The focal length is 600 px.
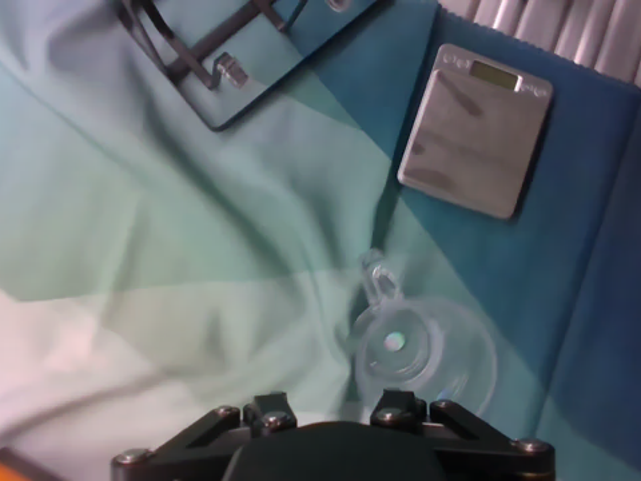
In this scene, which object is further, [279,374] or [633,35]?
[633,35]

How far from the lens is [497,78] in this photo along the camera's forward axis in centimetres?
53.8

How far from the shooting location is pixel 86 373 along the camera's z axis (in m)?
0.524

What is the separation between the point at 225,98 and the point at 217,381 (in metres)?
0.249

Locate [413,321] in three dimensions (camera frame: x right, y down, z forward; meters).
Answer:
(0.082, 0.071, 0.529)

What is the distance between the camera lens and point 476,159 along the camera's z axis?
530 millimetres

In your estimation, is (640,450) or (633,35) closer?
(640,450)

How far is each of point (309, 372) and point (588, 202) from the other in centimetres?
29.2

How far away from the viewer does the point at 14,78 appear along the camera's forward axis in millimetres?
550

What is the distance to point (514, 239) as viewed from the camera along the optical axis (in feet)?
1.754

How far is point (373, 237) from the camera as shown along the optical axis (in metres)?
0.529

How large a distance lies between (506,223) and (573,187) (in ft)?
0.230

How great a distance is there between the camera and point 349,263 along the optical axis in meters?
0.511

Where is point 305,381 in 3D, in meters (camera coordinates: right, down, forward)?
(-0.013, 0.120, 0.516)

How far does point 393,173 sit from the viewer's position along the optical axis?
21.07 inches

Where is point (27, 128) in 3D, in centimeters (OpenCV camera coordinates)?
(-25.8, -9.8, 54.5)

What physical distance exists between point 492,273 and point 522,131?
12.9 cm

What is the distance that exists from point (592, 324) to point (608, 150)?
0.158 meters

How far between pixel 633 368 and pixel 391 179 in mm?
270

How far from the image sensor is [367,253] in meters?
0.515
